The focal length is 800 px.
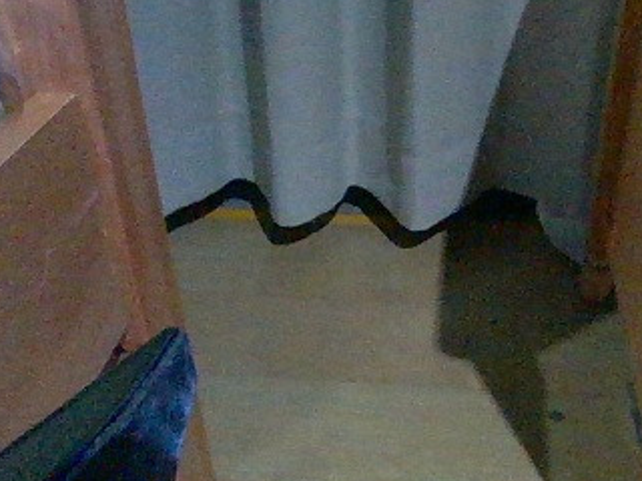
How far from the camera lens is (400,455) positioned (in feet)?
2.41

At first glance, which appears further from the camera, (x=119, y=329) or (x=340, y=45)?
(x=340, y=45)

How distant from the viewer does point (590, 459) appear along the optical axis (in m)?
0.71

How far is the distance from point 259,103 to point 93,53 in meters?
0.47

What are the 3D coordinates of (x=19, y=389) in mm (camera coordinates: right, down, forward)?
(-148, 73, 426)

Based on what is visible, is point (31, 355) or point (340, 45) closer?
point (31, 355)

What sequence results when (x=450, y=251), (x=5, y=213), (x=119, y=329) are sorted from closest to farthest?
(x=5, y=213)
(x=119, y=329)
(x=450, y=251)

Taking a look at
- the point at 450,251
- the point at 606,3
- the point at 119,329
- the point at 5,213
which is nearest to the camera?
the point at 5,213

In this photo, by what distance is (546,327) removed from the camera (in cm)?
87.8

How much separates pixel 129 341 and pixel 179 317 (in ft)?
0.19

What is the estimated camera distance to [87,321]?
49.3 cm

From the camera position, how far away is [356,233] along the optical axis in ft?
3.49

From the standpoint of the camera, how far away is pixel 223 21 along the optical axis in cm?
88.0

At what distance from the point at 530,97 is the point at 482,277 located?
0.23m

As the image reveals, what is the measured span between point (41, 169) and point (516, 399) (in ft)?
1.71

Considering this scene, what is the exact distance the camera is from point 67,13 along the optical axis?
42.8cm

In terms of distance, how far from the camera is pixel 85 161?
47.5 centimetres

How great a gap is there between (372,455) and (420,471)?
47mm

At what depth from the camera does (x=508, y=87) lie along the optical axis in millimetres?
874

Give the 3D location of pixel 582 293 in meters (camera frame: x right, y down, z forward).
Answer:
(0.305, 0.063, 0.906)

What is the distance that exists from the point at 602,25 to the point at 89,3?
0.53 meters

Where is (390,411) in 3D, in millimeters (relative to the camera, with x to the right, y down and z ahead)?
(68, 165, 781)

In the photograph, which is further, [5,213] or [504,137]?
[504,137]
